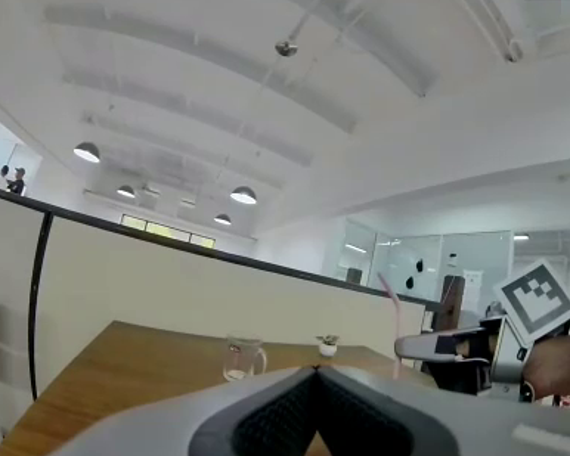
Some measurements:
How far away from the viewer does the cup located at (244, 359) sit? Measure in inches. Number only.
16.9

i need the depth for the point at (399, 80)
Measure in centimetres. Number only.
245.0

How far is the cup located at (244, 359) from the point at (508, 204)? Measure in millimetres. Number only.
3900

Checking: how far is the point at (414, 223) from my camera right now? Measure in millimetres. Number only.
3910

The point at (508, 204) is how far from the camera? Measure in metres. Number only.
2.328

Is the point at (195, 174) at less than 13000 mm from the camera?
Yes

